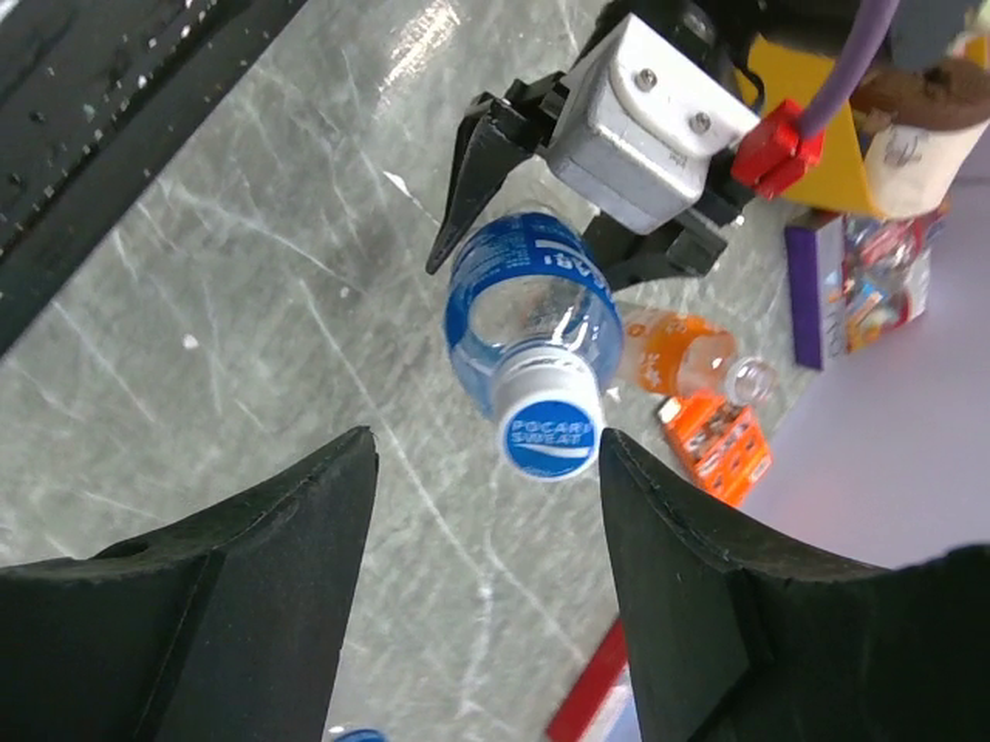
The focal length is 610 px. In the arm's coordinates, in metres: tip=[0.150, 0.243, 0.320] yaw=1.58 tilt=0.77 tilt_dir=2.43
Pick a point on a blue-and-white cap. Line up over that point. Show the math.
Blue-and-white cap: pixel (545, 387)
Spot straight below the gripper: (246, 268)
Gap right in the image ~ 0.020 m
Gap up in the image ~ 0.010 m (measured in the arm's xy plane; from this camera angle, the point appears below the landing spot)
Image right, in the arm's axes = (cos(yaw), sin(yaw)) = (cos(1.58), sin(1.58)) = (-0.009, 1.000)
Image up, in the arm's axes = (-sin(yaw), cos(yaw)) = (-1.000, -0.009)
Move = gap right * image right + gap up * image up = 0.020 * (-0.009, 1.000) + 0.010 * (-1.000, -0.009) = (-0.010, 0.020) m
Goal = tip + move = (0.150, 0.243) + (-0.010, 0.020) = (0.140, 0.263) m
Distance to move = sqrt((-0.010)**2 + 0.020**2) = 0.022 m
Lined up before the move (within 0.02 m)? 0.022 >= 0.02, so no
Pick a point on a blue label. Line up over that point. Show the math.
Blue label: pixel (551, 436)
Spot straight below the gripper: (246, 268)
Gap right in the image ~ 0.020 m
Gap up in the image ~ -0.003 m
Image right, in the arm's axes = (cos(yaw), sin(yaw)) = (cos(1.58), sin(1.58)) = (-0.009, 1.000)
Image up, in the arm's axes = (-sin(yaw), cos(yaw)) = (-1.000, -0.009)
Move = gap right * image right + gap up * image up = 0.020 * (-0.009, 1.000) + (-0.003) * (-1.000, -0.009) = (0.003, 0.020) m
Goal = tip + move = (0.150, 0.243) + (0.003, 0.020) = (0.153, 0.263) m
Distance to move = sqrt(0.003**2 + 0.020**2) = 0.02022 m
Lined up before the move (within 0.02 m)? 0.02022 >= 0.02, so no
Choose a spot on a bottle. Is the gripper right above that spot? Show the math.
Bottle: pixel (531, 320)
Spot straight below the gripper: (246, 268)
Gap right in the image ~ 0.038 m
Gap up in the image ~ 0.019 m (measured in the arm's xy plane; from this camera angle, the point appears below the landing spot)
Image right, in the arm's axes = (cos(yaw), sin(yaw)) = (cos(1.58), sin(1.58)) = (-0.009, 1.000)
Image up, in the arm's axes = (-sin(yaw), cos(yaw)) = (-1.000, -0.009)
Move = gap right * image right + gap up * image up = 0.038 * (-0.009, 1.000) + 0.019 * (-1.000, -0.009) = (-0.019, 0.038) m
Goal = tip + move = (0.150, 0.243) + (-0.019, 0.038) = (0.131, 0.281) m
Distance to move = sqrt((-0.019)**2 + 0.038**2) = 0.042 m
Lined up (within 0.02 m)? 0.042 >= 0.02, so no
